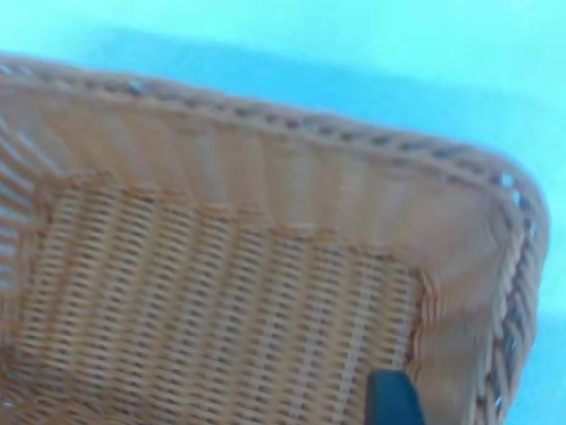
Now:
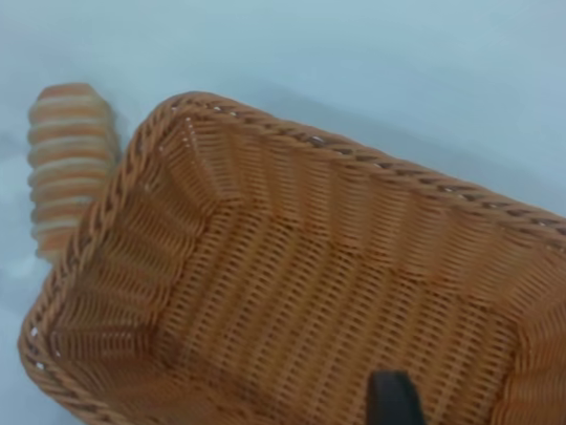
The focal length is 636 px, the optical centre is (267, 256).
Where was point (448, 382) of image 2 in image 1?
[350, 352]
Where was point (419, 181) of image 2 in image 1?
[264, 120]
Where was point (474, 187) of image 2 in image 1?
[326, 117]
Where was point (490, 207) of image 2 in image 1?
[349, 139]
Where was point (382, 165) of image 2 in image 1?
[218, 107]
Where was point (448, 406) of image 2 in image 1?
[353, 379]
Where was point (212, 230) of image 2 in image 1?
[57, 219]
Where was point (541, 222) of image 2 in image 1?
[410, 148]
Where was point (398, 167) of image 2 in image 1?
[237, 106]
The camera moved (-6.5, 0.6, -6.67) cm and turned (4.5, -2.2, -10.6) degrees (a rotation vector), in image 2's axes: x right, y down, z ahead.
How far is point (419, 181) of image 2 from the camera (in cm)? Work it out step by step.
Same point in image 1: (264, 120)
Lens distortion: small
Corrected for the turn = (264, 120) rotated by (-4.5, 2.2, 10.6) degrees = (308, 175)
Shift in x = 308 - 419 = -111 px
Pixels from centre = 308 - 267 = 41 px
Depth = (focal length * move right - pixels from centre * move ahead) / shift = (636 * (-6.5) - 41 * (-6.67)) / (-111) = (-4134 - (-273.47)) / (-111) = -3860.53 / (-111) = 34.8 cm
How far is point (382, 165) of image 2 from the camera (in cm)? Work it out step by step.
Same point in image 1: (218, 107)
Lens distortion: small
Corrected for the turn = (218, 107) rotated by (-4.5, 2.2, 10.6) degrees = (266, 155)
Shift in x = 266 - 382 = -116 px
Pixels from centre = 266 - 267 = -1 px
Depth = (focal length * move right - pixels from centre * move ahead) / shift = (636 * (-6.5) - (-1) * (-6.67)) / (-116) = (-4134 - 6.67) / (-116) = -4140.67 / (-116) = 35.7 cm
